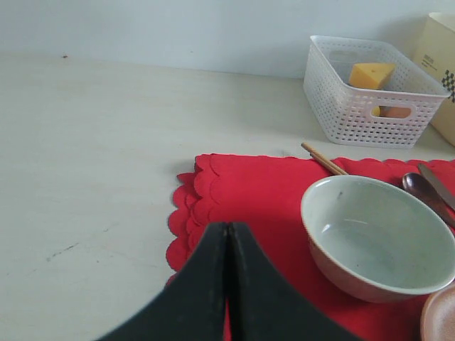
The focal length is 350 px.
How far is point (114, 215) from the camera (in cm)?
34.8
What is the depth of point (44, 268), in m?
0.295
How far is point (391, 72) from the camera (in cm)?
53.7
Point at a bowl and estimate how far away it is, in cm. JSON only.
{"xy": [381, 245], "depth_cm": 34.5}
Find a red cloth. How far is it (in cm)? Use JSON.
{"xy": [258, 191], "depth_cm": 38.8}
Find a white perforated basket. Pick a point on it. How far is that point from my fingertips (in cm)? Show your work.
Where the fingertips would meet: pixel (231, 248), depth ≈ 12.0 cm
White perforated basket: pixel (342, 106), depth ≈ 46.5 cm
Forward = object depth - fingertip depth = 46.5 - 12.0 = 34.5 cm
Right of the fingertips ≈ 15.2 cm
Down from the fingertips ≈ -9.5 cm
Distance = √(forward² + right² + down²) = √(34.5² + 15.2² + (-9.5)²) = 38.9 cm
